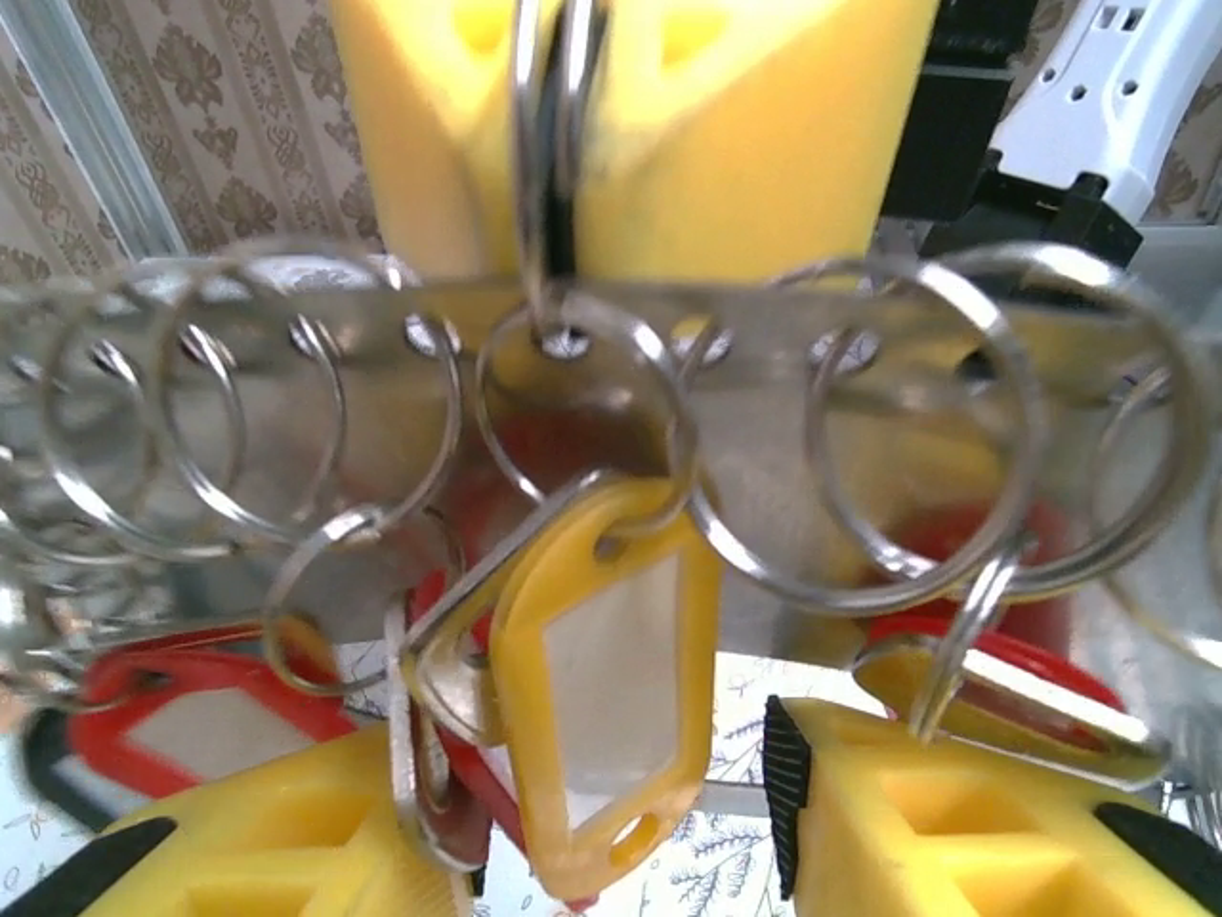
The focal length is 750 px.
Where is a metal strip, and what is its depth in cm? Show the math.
Location: (125, 170)
Opposite edges: (65, 141), (121, 113)
Apparent size = sqrt((121 - 65)^2 + (141 - 113)^2) = 63 px
True size ≈ 5.8 cm
Distance from the camera = focal length * true size / apparent size = 750 * 5.8 / 63 = 69.0 cm
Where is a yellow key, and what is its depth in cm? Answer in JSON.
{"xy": [604, 635], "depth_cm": 6.7}
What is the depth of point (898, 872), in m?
0.055
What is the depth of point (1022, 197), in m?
0.324
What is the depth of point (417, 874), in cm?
6.2
